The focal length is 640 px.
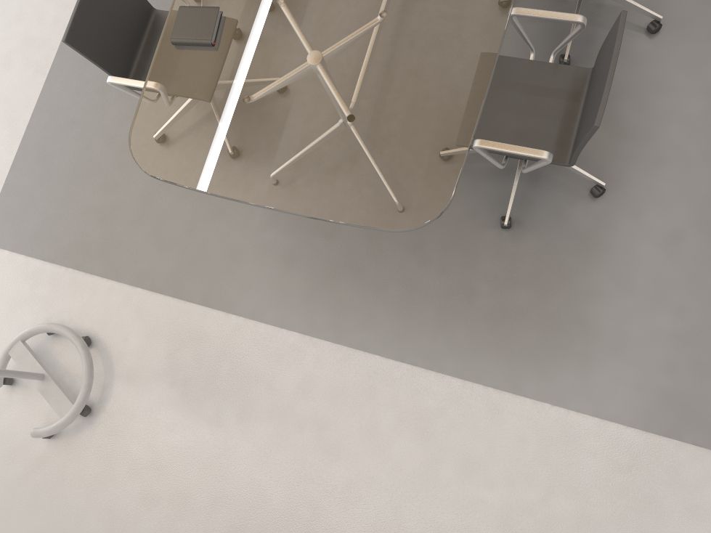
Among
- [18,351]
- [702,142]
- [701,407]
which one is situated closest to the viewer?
[701,407]

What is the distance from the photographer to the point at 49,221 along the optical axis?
135 inches

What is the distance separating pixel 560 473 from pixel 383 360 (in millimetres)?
853

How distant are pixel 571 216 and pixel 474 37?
93 cm

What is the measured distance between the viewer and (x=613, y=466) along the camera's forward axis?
2.54 m

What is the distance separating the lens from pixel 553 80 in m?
2.52

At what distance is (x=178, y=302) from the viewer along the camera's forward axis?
314 centimetres

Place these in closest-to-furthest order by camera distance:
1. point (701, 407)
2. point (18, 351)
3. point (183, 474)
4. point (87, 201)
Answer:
point (701, 407), point (183, 474), point (18, 351), point (87, 201)

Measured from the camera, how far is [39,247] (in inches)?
134

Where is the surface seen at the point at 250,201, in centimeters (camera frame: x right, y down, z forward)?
(-39, -24, 236)

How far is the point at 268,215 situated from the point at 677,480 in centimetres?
209

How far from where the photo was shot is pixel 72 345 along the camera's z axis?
127 inches

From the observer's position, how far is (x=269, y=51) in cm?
249

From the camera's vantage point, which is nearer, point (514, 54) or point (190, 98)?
point (190, 98)

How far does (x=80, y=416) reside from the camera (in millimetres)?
3124

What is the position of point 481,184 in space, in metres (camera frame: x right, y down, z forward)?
(0.57, -0.37, 2.93)

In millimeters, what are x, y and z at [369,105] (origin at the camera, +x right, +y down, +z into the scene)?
(50, -585, 2343)

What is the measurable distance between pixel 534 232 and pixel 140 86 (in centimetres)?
179

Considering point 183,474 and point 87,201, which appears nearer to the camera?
point 183,474

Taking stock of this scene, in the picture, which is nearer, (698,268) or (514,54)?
(698,268)

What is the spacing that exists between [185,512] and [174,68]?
1921mm

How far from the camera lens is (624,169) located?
279 centimetres

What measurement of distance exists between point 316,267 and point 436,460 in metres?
1.01
